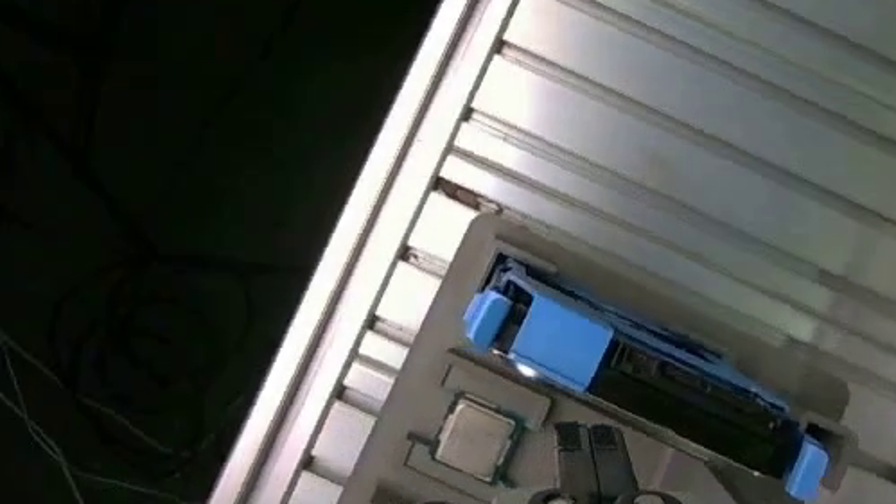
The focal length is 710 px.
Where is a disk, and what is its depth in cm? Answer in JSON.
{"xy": [676, 379], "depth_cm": 21.9}
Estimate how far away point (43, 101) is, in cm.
119.2
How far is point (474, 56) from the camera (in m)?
0.378
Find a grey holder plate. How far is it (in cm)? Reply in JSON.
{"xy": [421, 364], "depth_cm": 36.2}
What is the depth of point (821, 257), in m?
0.379
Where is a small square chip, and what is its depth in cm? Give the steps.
Position in the image: (478, 436)
Edges: (444, 424), (505, 453)
Apparent span = sqrt((505 - 444)**2 + (453 - 424)**2) = 68 px
Real span ~ 3.4 cm
Depth = focal length * real span / apparent span = 710 * 3.4 / 68 = 35.5 cm
